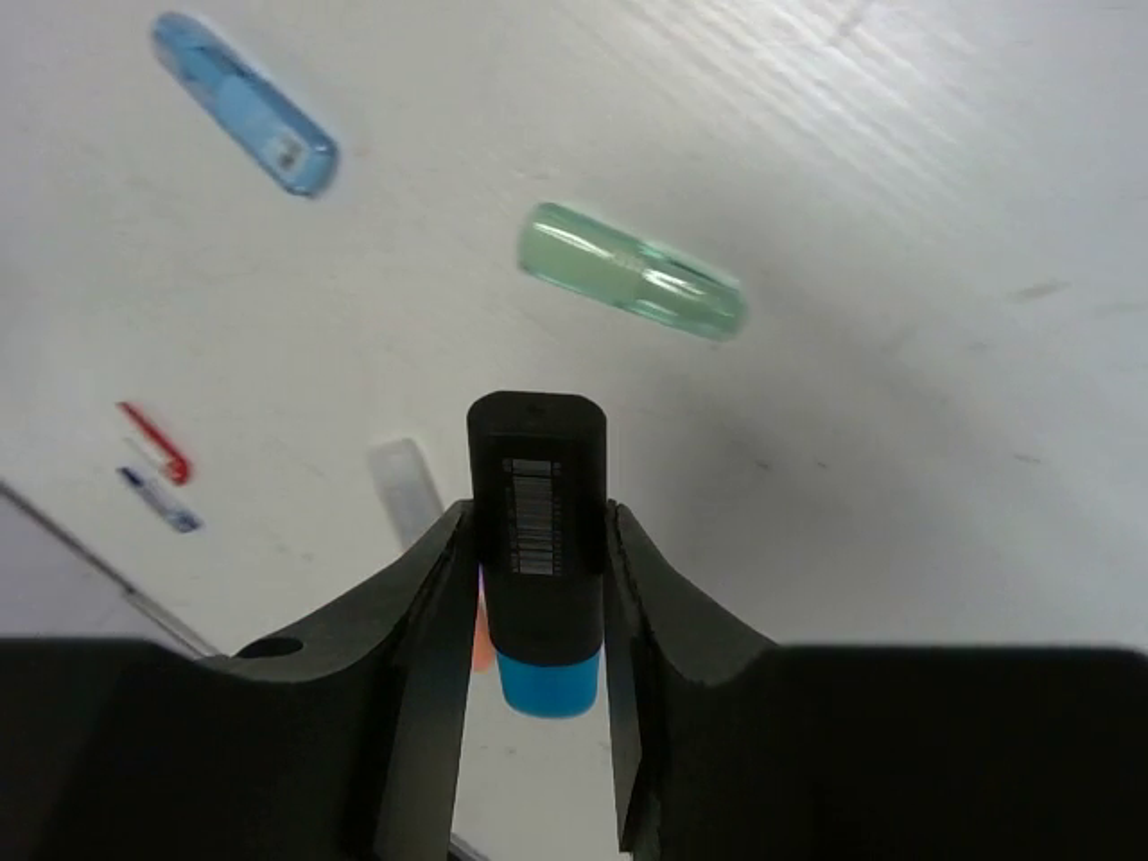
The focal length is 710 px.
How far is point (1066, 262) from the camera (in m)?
0.226
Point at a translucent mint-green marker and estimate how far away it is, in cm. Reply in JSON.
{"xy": [567, 250], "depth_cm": 25.7}
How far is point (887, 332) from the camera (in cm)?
24.9
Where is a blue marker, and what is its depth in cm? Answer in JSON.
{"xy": [253, 112], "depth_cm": 27.0}
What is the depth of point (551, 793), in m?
0.381
